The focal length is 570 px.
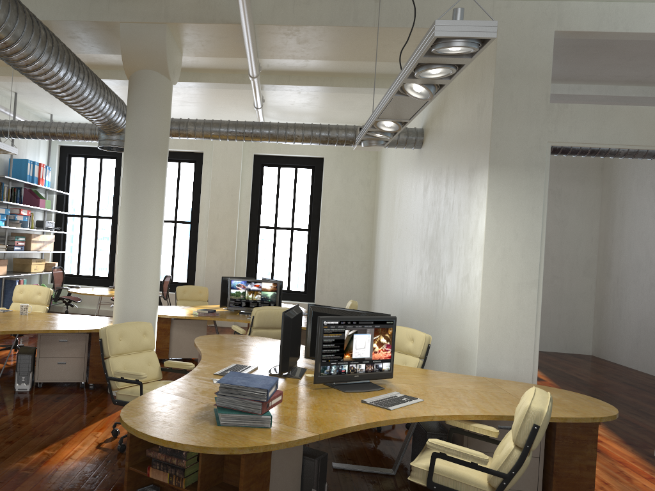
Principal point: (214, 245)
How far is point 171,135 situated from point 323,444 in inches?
215

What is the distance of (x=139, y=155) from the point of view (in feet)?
21.0

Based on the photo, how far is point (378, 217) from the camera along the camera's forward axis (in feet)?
39.4

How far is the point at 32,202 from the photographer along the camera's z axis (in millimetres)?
11768

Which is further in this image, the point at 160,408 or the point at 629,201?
the point at 629,201

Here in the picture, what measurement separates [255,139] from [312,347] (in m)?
4.52

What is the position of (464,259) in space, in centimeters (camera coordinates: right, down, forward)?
(277, 16, 629)

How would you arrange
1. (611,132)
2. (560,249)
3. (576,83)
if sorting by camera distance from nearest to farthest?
(611,132), (576,83), (560,249)

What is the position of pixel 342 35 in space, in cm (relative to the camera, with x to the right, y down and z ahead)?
(139, -227, 614)

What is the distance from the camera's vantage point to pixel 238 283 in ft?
29.3

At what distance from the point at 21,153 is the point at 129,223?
6648 millimetres

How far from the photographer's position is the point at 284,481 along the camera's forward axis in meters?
3.56

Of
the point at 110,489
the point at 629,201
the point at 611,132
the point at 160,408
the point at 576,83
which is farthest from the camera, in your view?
the point at 629,201

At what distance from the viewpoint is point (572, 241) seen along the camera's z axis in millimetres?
12117

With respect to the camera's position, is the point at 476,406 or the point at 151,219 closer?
the point at 476,406

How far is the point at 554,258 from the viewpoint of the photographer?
39.9 feet

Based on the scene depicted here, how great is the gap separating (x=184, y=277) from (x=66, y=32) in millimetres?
13773

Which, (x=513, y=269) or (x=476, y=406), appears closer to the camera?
(x=476, y=406)

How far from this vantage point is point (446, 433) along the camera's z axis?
445 centimetres

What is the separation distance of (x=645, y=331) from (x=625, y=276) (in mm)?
1197

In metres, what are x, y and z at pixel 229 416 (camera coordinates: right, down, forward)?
(0.09, 0.98, 3.24)

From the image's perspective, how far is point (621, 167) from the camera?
11410mm

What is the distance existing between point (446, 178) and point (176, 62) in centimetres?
367
